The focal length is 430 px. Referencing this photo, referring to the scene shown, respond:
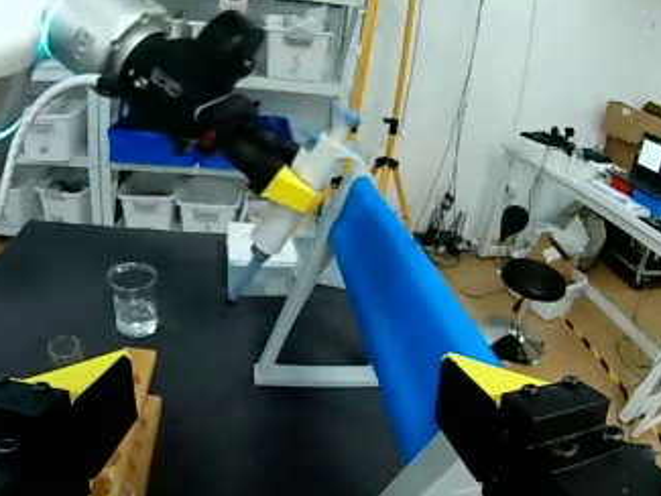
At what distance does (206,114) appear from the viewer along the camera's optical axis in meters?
0.30

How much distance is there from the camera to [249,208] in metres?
2.16

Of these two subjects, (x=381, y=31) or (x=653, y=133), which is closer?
(x=381, y=31)

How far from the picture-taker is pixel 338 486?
38.1 centimetres

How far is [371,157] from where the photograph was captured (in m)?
2.52

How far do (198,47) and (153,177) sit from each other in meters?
2.08

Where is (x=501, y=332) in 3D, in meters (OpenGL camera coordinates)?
(0.842, -0.424, -1.973)

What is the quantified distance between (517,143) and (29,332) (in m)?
2.48

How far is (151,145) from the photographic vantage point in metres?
1.72

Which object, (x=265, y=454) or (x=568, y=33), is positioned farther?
(x=568, y=33)

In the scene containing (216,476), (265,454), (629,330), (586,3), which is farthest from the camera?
(586,3)

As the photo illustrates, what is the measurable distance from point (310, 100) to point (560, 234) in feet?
5.96

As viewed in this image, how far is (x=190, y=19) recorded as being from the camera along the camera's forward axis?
1.93 metres

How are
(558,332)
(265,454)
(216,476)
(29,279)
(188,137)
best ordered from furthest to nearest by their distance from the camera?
(558,332) → (29,279) → (265,454) → (216,476) → (188,137)

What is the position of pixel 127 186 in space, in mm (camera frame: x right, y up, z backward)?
(-1055, 312, -2043)

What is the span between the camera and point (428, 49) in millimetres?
2307

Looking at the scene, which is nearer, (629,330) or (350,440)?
(350,440)

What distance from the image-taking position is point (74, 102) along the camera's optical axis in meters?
1.76

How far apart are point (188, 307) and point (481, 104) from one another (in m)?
2.47

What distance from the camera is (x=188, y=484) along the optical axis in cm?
35.2

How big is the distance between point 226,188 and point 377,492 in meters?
2.03

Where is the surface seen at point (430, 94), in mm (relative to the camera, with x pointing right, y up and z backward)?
(617, 912, -2433)

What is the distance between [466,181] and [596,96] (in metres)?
1.30
